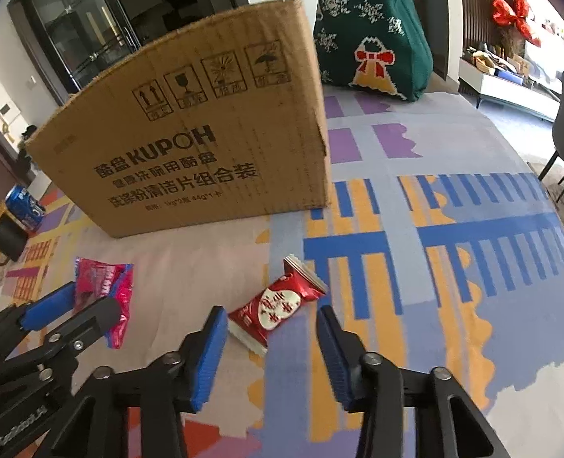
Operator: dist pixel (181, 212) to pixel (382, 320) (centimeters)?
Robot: The distance is about 17.1 cm.
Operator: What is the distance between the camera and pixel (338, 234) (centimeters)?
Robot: 17.6 cm or so.
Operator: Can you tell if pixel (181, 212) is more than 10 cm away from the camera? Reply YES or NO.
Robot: YES
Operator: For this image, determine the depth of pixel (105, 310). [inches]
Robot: 4.1 in.
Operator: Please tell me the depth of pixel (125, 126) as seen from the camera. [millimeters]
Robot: It's about 117 mm away.
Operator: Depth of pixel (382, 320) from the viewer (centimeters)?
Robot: I'd say 13.4 cm.
